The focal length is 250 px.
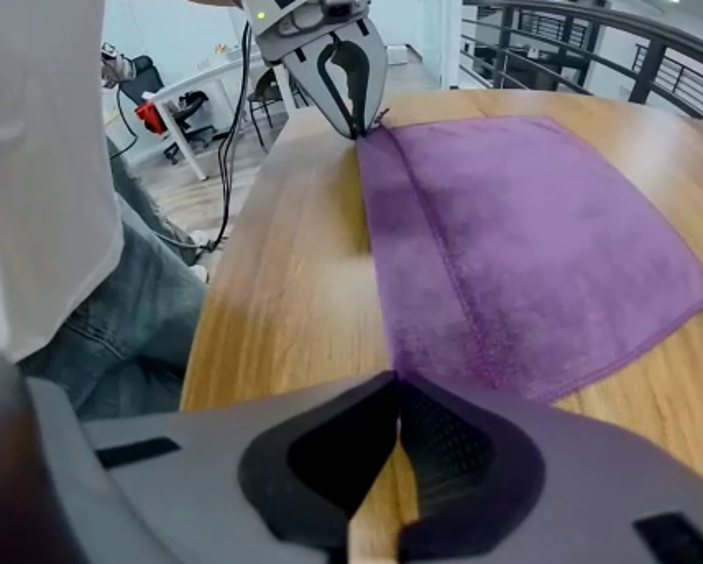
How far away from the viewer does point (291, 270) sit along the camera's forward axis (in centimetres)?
17.0

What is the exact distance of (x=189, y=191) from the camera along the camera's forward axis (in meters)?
1.833

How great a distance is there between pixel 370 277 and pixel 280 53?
0.693 ft

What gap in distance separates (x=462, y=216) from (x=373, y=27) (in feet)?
0.659

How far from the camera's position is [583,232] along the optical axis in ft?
0.407

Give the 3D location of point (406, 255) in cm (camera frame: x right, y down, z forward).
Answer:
(3.4, -1.6, 15.2)

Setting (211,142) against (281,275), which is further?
(211,142)

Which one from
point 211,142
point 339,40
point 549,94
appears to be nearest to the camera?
point 339,40

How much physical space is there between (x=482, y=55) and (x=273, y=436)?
506.4 centimetres

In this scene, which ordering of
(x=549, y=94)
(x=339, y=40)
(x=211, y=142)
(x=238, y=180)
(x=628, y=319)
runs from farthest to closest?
(x=211, y=142), (x=238, y=180), (x=549, y=94), (x=339, y=40), (x=628, y=319)

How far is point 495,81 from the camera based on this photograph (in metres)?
1.417

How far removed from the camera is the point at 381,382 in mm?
104

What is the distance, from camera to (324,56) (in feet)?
0.588

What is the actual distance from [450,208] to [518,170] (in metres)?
0.084

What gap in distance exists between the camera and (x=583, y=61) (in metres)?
2.252

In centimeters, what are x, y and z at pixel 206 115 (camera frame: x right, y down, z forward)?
(-163.3, -167.9, 218.5)

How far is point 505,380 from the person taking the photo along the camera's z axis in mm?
107

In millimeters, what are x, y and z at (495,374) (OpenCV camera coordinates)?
(75, 52, 116)

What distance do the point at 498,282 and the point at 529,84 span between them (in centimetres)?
467.6

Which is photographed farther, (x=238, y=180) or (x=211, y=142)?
(x=211, y=142)

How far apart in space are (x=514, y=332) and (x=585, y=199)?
142 mm

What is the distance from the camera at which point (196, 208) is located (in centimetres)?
166.3

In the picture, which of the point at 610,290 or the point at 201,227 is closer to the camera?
the point at 610,290
